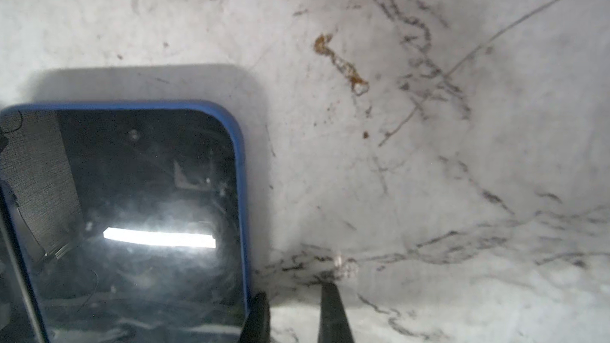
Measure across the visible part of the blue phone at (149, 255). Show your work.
Physical size ≈ 7.0 cm
Edges: (23, 261), (246, 252)
Size in pixels = √((246 − 23)² + (261 − 252)²) = 223 px
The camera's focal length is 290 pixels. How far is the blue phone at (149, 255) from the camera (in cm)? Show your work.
Distance = focal length × physical size / size in pixels = 290 × 7.0 / 223 = 9.1 cm
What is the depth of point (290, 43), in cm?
7.7
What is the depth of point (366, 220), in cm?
8.9
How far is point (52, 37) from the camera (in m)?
0.081
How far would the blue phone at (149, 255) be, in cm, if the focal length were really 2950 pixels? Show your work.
Distance = focal length × physical size / size in pixels = 2950 × 7.0 / 223 = 92.6 cm
